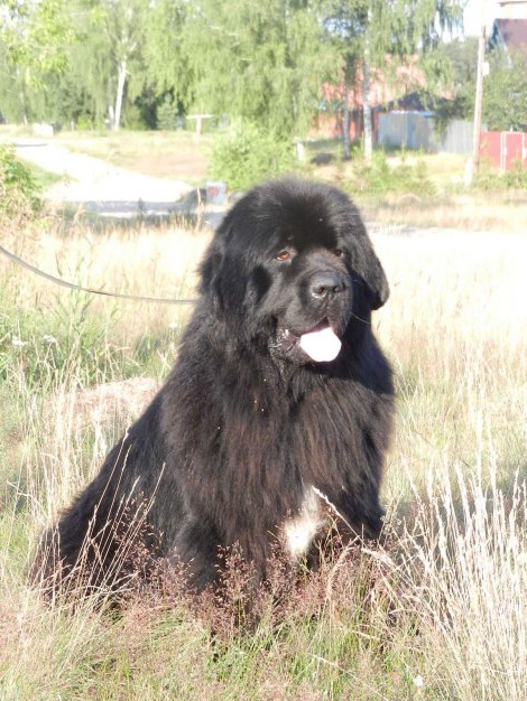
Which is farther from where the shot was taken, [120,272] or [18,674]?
[120,272]

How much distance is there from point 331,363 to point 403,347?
3.61 m

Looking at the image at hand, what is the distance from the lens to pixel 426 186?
105 feet

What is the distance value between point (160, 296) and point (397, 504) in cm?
409

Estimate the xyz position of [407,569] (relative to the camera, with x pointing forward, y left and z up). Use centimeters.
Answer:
(300, -45, -68)

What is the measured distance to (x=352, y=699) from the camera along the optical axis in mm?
2683

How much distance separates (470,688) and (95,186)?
5150mm

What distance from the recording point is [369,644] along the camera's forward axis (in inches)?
117

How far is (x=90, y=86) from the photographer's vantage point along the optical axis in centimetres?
6326

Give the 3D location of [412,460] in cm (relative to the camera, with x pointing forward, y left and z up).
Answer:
(464, -72, -54)

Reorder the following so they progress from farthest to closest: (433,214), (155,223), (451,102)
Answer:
(451,102) → (433,214) → (155,223)

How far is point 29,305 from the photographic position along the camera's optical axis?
606 cm

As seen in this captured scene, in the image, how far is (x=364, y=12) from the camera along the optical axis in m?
39.6

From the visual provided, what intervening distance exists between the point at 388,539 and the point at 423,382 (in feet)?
9.12

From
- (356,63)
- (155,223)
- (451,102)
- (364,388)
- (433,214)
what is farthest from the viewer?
(451,102)

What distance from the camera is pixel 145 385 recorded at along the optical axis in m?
5.43

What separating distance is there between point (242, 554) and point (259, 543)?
7cm

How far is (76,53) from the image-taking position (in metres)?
62.7

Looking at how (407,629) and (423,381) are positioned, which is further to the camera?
(423,381)

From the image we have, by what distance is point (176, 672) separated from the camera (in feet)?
8.91

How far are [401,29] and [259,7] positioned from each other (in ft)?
22.6

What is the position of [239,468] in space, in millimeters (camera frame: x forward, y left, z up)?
(3016, 76, -373)

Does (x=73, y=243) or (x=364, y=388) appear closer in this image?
(x=364, y=388)
